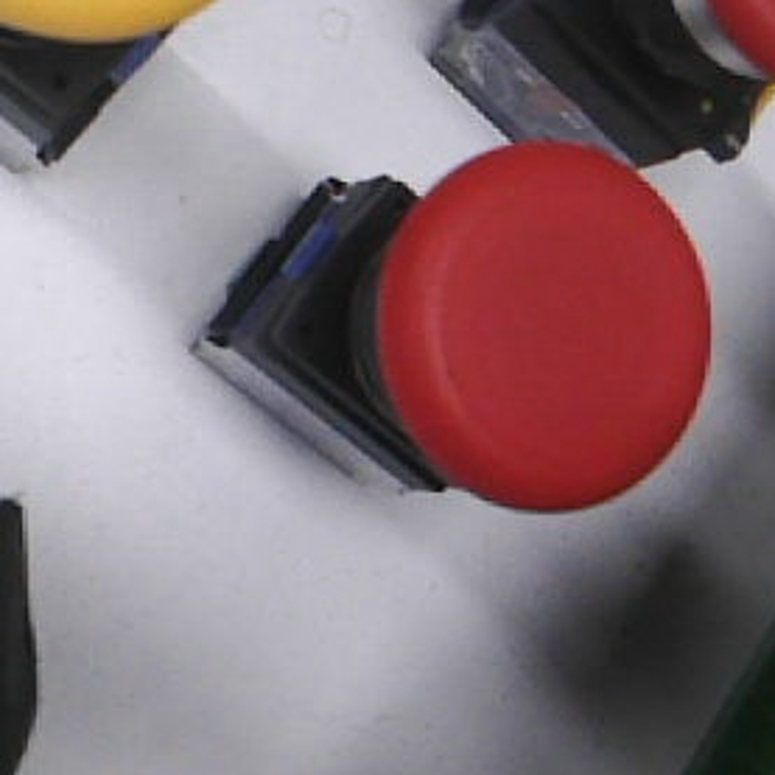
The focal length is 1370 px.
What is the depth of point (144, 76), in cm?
20.2
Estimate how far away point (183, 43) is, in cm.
20.5
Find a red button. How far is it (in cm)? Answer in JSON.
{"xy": [544, 300], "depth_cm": 14.2}
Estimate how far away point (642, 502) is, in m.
0.231
